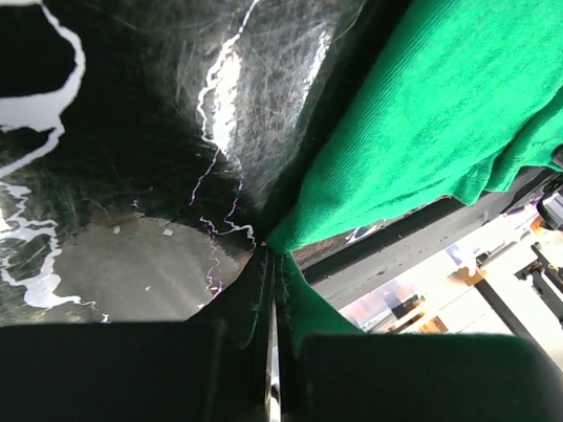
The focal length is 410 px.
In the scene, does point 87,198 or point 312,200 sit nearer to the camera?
point 87,198

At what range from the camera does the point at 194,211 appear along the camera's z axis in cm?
10.2

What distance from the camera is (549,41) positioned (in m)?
0.12

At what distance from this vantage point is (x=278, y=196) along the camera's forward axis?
12.1 centimetres

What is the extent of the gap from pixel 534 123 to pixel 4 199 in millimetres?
197

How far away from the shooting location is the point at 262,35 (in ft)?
0.22

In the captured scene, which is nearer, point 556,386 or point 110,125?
point 556,386

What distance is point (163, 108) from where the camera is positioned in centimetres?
6.9

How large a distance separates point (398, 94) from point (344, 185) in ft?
0.10

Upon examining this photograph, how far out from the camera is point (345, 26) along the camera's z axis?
7.6 centimetres

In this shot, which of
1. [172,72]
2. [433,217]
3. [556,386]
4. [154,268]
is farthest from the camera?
[433,217]

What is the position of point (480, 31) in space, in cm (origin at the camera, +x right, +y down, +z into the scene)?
(4.7, -4.3, 9.6)

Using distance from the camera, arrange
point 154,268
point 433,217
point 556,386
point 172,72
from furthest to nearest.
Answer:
point 433,217 → point 154,268 → point 172,72 → point 556,386

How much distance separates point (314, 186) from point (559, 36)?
8.9cm

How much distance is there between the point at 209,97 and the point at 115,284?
0.06m

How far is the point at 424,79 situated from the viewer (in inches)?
3.87

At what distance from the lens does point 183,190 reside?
92 millimetres

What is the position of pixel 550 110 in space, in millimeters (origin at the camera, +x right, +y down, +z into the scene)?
(116, -43, 174)

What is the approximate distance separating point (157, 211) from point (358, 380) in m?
0.07

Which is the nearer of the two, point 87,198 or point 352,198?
point 87,198

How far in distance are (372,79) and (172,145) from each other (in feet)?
0.15

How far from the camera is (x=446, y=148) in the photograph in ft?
0.48

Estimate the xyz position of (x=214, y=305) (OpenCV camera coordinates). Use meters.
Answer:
(-0.015, 0.021, 0.092)
